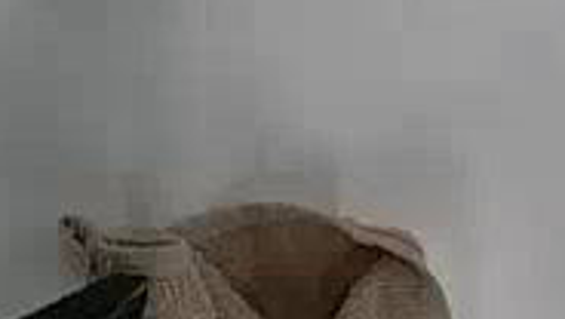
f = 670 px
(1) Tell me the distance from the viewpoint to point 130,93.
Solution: 23.5 centimetres
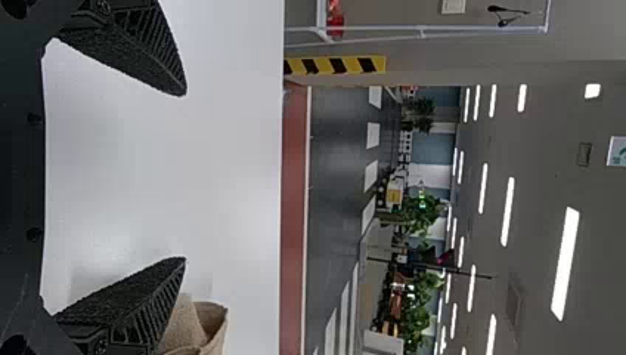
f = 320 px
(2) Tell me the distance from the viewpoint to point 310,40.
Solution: 206.2 centimetres
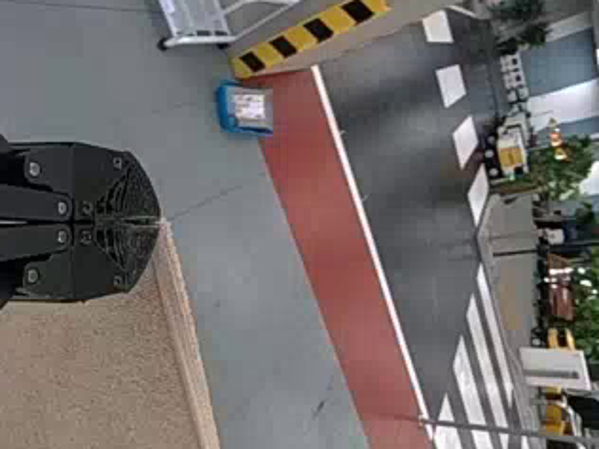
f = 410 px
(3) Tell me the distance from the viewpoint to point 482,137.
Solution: 799.1 centimetres
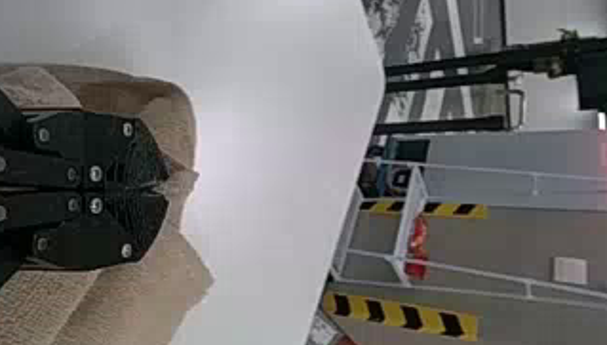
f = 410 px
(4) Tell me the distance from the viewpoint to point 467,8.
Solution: 585.3 centimetres
